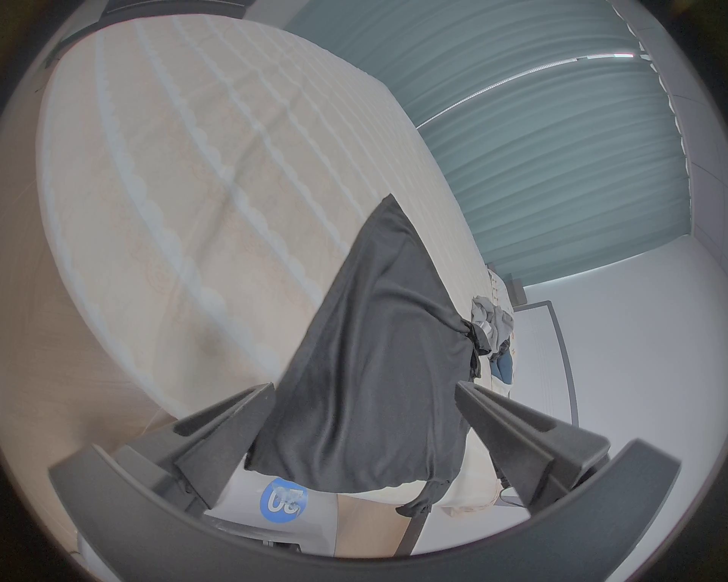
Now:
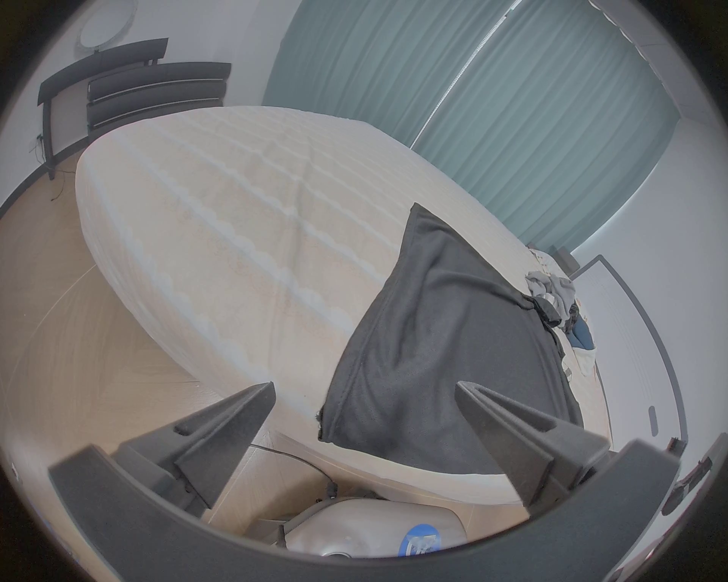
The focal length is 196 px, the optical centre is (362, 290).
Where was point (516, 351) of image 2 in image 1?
[432, 380]
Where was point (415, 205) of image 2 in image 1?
[389, 196]
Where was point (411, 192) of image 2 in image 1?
[392, 179]
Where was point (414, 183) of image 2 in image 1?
[401, 168]
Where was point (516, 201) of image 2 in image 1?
[495, 221]
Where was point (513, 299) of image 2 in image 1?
[449, 324]
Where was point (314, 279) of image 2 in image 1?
[222, 276]
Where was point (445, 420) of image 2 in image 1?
[330, 449]
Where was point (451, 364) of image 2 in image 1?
[354, 394]
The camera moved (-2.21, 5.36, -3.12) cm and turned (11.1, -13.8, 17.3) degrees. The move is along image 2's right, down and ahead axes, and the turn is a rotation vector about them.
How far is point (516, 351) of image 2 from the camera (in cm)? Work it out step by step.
In image 1: (432, 380)
Lens distortion: too large to triangulate
Depth ≈ 27.5 cm
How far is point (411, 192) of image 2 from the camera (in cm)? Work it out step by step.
In image 1: (392, 179)
Lens distortion: too large to triangulate
Depth ≈ 46.3 cm
